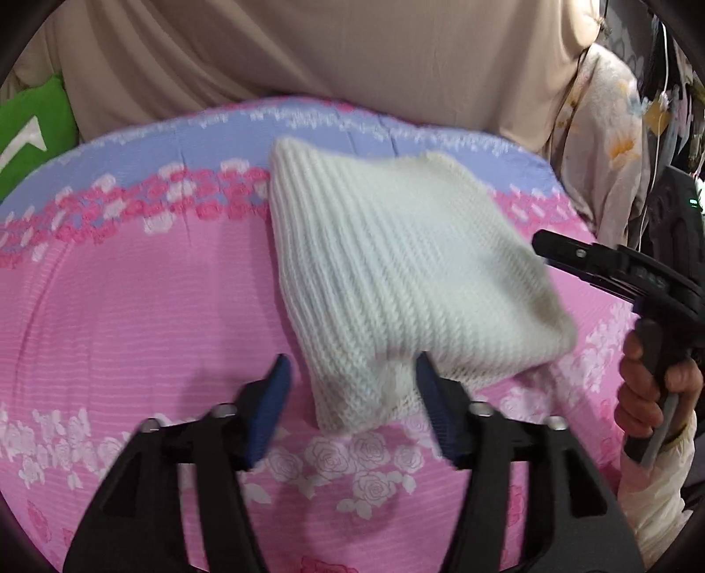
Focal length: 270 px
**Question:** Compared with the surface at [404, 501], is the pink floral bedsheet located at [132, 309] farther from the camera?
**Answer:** yes

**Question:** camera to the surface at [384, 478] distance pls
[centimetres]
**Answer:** ~13.3 centimetres

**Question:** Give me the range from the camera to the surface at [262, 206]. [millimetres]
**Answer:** ~258 millimetres

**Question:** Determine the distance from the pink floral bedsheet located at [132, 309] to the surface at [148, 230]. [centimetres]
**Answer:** ~9.3 centimetres

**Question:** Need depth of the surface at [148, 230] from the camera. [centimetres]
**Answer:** ~20.8 centimetres

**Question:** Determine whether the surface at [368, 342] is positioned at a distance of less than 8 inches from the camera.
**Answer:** yes

